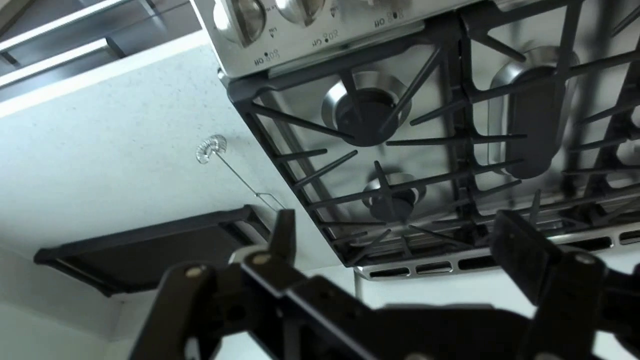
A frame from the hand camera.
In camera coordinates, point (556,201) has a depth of 67.6 cm.
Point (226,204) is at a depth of 66.8 cm.
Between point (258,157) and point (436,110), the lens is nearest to point (436,110).
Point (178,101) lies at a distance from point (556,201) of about 66.4 cm.
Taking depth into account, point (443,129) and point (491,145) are 8.7 cm apart.
